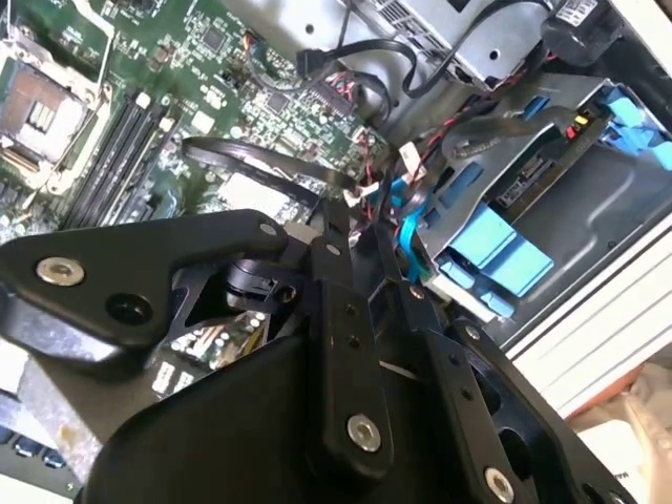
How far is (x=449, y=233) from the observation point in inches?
8.38

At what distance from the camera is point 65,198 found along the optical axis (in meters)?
0.326

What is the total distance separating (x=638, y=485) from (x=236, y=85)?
0.695 metres

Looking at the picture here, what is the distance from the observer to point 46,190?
32.4 cm

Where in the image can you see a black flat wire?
(259,177)

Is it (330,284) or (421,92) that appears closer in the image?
(330,284)

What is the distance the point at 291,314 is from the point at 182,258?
3.4 centimetres

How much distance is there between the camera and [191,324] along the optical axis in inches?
3.77

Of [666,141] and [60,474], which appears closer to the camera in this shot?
[666,141]

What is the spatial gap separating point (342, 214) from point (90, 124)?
257 millimetres

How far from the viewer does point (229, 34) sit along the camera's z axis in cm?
28.4

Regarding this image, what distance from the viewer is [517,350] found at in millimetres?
224

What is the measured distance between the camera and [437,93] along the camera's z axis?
12.56 inches

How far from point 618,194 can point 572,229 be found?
1.15 inches

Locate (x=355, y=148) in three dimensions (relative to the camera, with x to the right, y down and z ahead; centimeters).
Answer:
(1.6, -7.9, 32.1)

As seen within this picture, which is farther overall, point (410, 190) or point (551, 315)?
point (410, 190)

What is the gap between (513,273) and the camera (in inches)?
8.56

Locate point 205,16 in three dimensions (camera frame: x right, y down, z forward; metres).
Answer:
(-0.088, -0.159, 0.279)
